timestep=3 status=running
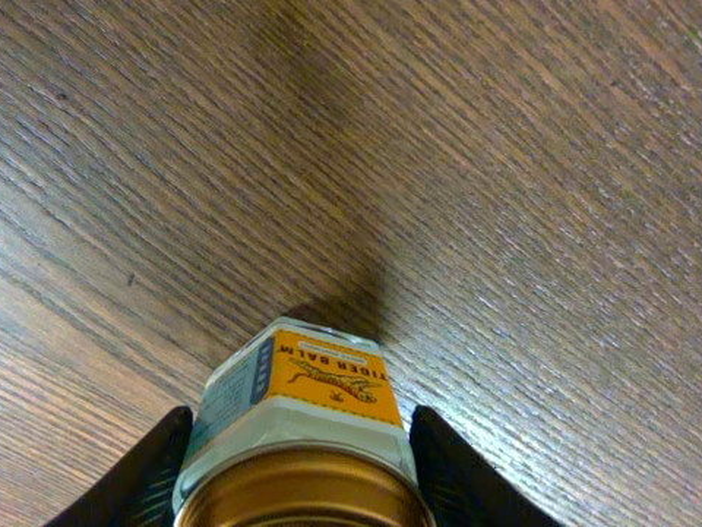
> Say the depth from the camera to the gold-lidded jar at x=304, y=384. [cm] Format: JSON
{"result_cm": 8.1}
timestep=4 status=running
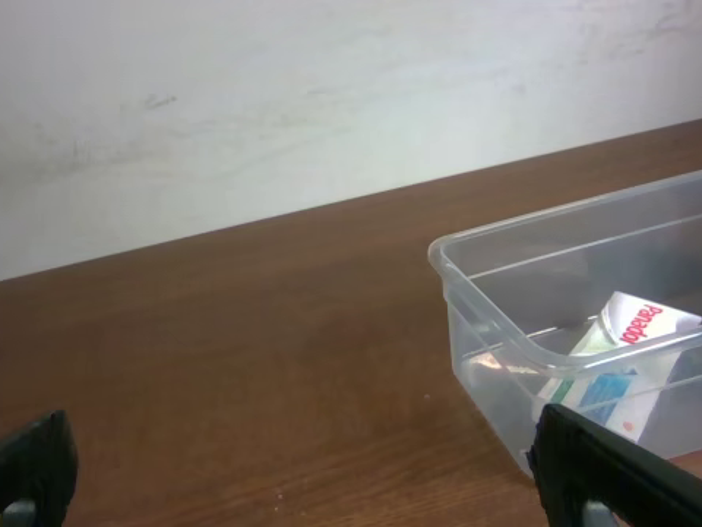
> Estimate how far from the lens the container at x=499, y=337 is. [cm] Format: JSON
{"result_cm": 23.8}
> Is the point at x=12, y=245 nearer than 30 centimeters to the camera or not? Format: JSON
{"result": false}
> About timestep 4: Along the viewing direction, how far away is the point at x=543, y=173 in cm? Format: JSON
{"result_cm": 63.6}
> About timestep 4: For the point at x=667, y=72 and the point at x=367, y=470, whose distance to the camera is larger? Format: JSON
{"result": "point at x=667, y=72"}
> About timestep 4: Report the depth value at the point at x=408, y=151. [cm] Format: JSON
{"result_cm": 63.7}
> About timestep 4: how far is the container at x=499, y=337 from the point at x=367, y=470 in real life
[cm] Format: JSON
{"result_cm": 11.6}
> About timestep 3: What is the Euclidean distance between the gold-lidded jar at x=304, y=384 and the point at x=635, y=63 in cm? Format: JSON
{"result_cm": 8.8}
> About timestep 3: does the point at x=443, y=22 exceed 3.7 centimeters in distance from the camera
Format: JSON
{"result": true}
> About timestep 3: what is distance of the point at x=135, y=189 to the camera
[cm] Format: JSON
{"result_cm": 9.4}
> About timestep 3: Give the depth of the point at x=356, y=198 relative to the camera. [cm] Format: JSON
{"result_cm": 10.0}
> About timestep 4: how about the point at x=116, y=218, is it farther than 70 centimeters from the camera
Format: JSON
{"result": false}
